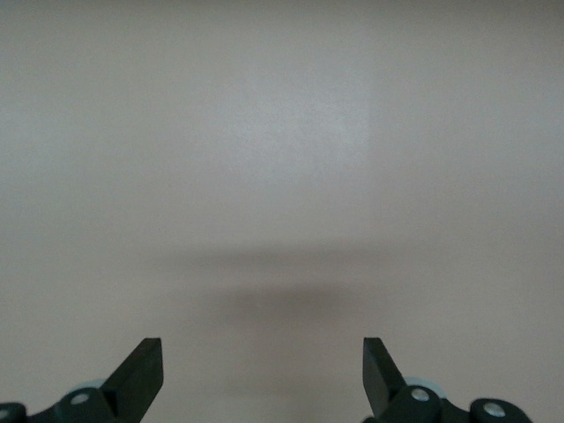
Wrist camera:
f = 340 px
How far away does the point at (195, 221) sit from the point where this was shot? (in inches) About 21.1 in.
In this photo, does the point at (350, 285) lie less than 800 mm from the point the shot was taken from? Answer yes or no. Yes.
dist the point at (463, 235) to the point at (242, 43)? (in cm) About 44.9 cm.
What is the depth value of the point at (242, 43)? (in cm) About 50.8 cm.
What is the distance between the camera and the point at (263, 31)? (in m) About 0.506 m.
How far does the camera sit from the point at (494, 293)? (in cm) About 54.3 cm.
